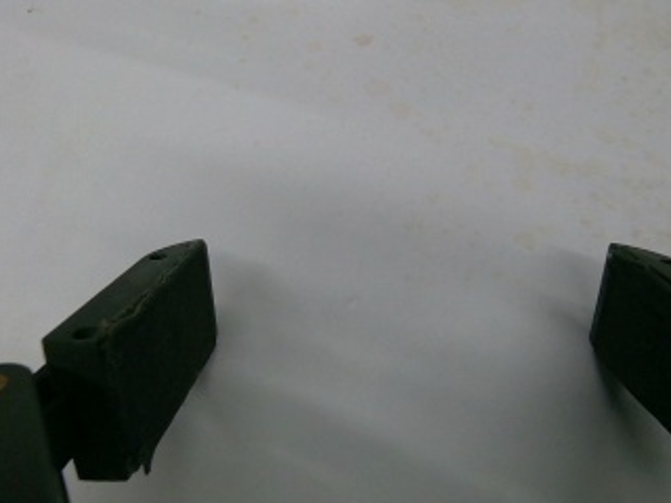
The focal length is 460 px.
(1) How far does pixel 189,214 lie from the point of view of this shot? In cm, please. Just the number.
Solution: 11.7
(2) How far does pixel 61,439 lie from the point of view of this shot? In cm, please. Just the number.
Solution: 6.0
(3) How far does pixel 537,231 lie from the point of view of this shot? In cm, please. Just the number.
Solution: 11.0
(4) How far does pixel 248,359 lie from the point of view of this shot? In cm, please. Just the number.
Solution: 9.9
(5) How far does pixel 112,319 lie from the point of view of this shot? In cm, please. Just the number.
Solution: 6.4
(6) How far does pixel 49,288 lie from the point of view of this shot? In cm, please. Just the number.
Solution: 10.9
